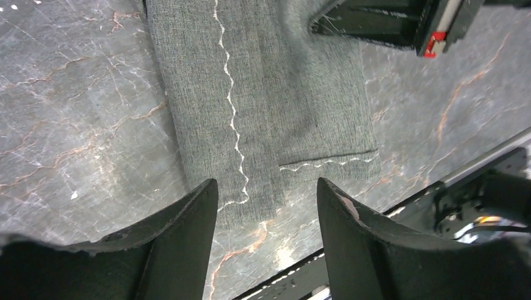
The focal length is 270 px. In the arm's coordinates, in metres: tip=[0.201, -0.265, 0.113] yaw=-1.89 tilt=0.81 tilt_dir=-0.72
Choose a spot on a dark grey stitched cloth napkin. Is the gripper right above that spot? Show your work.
Dark grey stitched cloth napkin: pixel (262, 78)
Spot straight below the gripper: (228, 158)
Gap right in the image ≈ 0.032 m
Gap up in the image ≈ 0.068 m
Image right, in the arm's axes = (cos(yaw), sin(yaw)) = (cos(-1.89), sin(-1.89)) = (-0.314, -0.949)
Image up, in the arm's axes = (-sin(yaw), cos(yaw)) = (0.949, -0.314)
Move = gap right * image right + gap up * image up = 0.032 * (-0.314, -0.949) + 0.068 * (0.949, -0.314) = (0.054, -0.052) m
Target = tip + move = (0.201, -0.265) + (0.054, -0.052) = (0.255, -0.317) m
Length of the move = sqrt(0.054^2 + (-0.052)^2) = 0.075 m
Lined up (within 0.02 m)? 0.075 >= 0.02, so no
